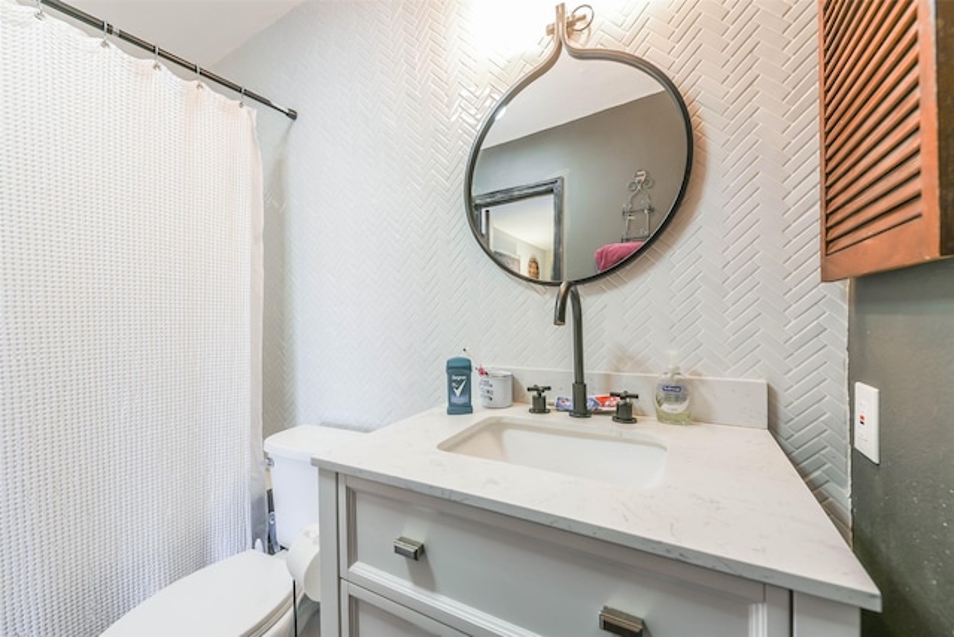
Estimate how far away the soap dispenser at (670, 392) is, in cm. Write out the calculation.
Opposite edges: (670, 350), (673, 424)
Physical size: about 16.6 cm
Size in the image = sqrt((673 - 670)^2 + (424 - 350)^2) = 74 px
Focal length: about 370 px
Depth = focal length * physical size / size in the image = 370 * 16.6 / 74 = 83.0 cm
